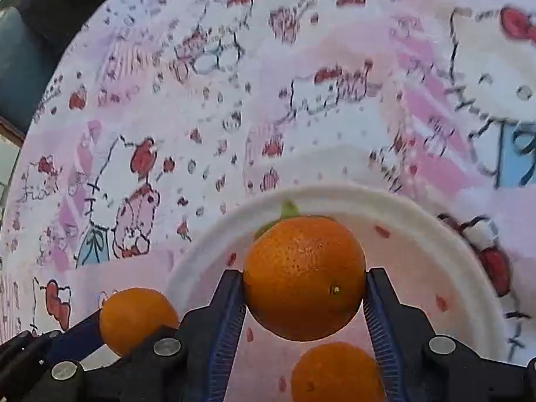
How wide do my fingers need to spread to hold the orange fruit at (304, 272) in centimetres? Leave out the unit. 4
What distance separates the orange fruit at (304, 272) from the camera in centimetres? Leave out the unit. 10
